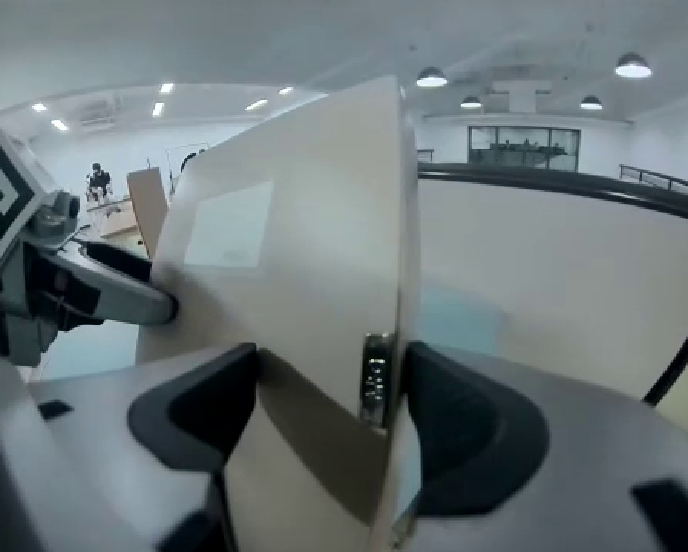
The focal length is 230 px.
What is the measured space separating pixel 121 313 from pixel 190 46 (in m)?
3.398

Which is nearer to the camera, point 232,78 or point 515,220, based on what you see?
point 515,220

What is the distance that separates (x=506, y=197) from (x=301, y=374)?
0.449m

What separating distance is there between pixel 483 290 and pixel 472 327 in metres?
0.085

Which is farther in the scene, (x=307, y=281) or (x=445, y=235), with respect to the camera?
(x=445, y=235)

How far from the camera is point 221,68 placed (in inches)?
76.51

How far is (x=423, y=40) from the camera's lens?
9.202ft

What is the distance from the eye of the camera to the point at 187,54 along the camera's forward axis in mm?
1557

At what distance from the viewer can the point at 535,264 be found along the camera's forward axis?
1.241 feet

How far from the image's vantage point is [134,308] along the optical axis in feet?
0.412

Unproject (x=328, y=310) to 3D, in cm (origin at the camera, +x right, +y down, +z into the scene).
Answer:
(-0.6, 1.4, 9.5)

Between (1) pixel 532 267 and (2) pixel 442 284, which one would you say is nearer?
(1) pixel 532 267

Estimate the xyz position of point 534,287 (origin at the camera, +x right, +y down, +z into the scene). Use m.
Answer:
(0.378, 0.039, 0.398)

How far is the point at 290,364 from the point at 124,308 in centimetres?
12.5

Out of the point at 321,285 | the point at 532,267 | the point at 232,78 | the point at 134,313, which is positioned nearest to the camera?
the point at 321,285

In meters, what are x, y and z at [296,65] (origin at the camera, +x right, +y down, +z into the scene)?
(-0.701, -3.174, 2.539)

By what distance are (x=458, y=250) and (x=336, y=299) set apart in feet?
1.511

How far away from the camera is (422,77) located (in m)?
2.729

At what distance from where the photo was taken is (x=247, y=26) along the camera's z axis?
170.2 cm

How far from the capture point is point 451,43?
2.840 metres

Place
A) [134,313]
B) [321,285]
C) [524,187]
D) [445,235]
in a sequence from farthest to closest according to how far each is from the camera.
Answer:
[445,235]
[524,187]
[134,313]
[321,285]

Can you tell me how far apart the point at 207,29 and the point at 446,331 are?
3597 mm

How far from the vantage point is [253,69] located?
2225mm
